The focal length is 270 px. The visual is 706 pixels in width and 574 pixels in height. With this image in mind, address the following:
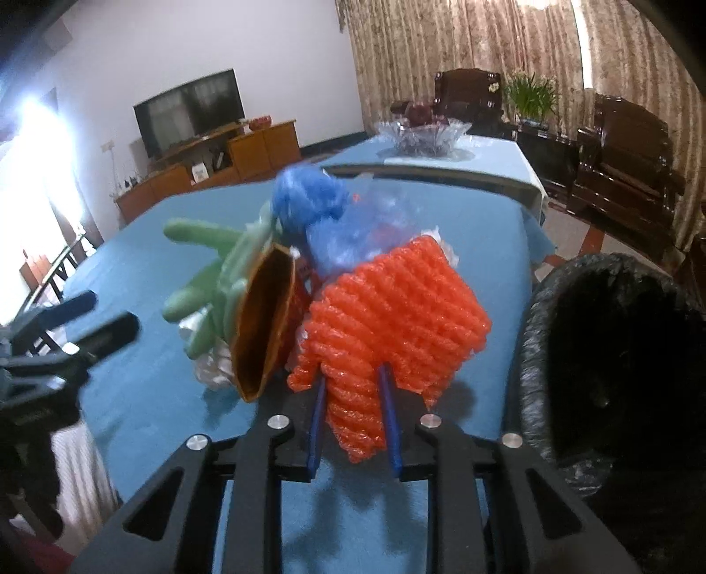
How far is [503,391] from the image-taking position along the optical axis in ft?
0.513

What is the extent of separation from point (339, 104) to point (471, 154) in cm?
339.5

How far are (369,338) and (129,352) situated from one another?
1.010ft

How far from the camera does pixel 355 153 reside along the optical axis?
0.714 meters

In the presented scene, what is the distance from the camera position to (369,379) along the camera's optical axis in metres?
0.107

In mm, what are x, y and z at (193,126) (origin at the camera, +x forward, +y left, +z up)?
(1957, 1604, 1757)

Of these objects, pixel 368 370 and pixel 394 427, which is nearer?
pixel 394 427

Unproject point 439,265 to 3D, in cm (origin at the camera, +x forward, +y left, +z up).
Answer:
(12.4, -4.1, 1.7)

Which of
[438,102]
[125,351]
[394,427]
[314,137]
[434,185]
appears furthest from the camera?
[314,137]

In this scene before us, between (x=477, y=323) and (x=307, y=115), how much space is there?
3685mm

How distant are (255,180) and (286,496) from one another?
297.7 cm

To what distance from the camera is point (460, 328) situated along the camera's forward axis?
0.120 metres

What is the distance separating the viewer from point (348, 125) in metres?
3.293

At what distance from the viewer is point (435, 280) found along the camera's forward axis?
120mm

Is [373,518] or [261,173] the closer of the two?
[373,518]

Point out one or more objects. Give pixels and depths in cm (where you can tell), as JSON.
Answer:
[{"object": "black-lined trash bin", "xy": [617, 363]}, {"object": "orange foam fruit net", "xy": [397, 309]}, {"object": "orange carton", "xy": [264, 327], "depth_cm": 15.9}]

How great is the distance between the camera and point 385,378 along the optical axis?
0.101 meters

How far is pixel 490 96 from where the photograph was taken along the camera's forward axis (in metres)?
1.688
